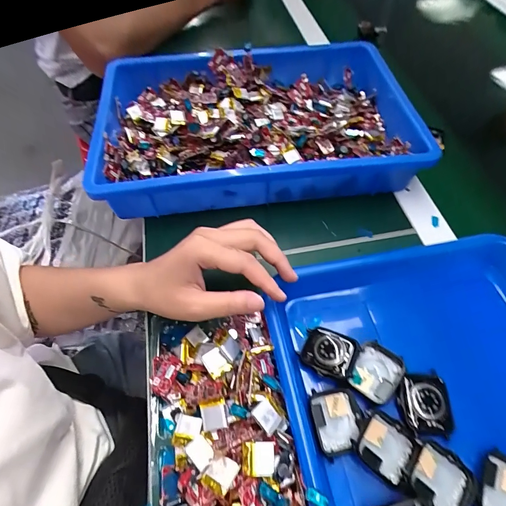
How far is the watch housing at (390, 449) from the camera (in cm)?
23.1
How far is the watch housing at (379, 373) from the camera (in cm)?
25.8
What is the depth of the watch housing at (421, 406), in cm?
24.6
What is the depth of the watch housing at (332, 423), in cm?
24.3
